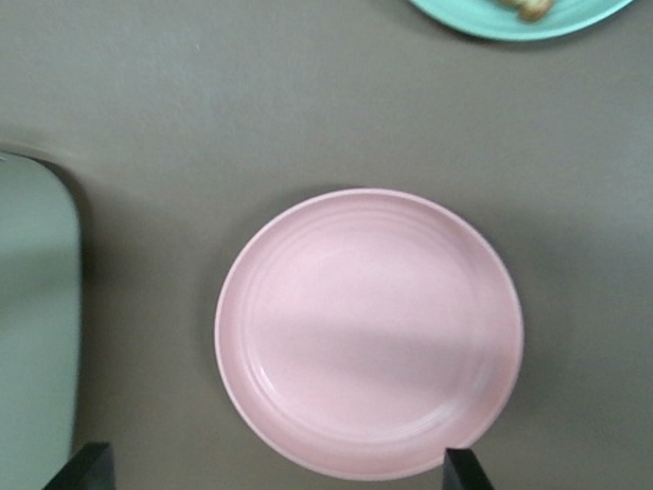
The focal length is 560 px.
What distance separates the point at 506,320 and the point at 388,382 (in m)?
0.090

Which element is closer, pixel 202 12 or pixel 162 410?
pixel 202 12

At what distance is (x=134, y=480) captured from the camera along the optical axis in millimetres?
413

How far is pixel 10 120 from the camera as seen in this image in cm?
37.1

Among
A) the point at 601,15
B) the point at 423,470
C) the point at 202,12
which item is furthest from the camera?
the point at 423,470

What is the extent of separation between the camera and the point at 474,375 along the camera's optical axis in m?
0.381

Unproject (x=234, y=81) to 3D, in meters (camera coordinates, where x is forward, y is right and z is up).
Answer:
(0.360, -0.059, 0.104)

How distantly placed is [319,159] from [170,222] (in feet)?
0.359

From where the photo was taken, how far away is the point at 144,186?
0.375m

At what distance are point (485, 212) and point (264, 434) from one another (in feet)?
0.690

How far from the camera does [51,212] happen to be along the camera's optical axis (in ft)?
1.102

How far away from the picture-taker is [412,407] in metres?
0.387

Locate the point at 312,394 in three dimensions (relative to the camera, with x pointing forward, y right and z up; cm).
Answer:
(39.0, -1.0, -10.5)

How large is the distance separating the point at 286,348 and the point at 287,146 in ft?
0.451

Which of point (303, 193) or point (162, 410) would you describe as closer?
point (303, 193)

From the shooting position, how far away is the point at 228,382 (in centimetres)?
37.6

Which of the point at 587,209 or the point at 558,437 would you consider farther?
the point at 558,437

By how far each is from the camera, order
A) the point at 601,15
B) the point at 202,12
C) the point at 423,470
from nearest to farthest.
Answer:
the point at 601,15
the point at 202,12
the point at 423,470

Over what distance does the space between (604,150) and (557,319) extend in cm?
11.3

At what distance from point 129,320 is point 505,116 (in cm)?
28.8

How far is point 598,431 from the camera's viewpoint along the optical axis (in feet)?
1.272

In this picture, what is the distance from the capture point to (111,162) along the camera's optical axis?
37.3 centimetres

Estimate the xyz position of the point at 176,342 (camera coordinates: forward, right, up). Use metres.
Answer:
(0.393, -0.107, -0.069)
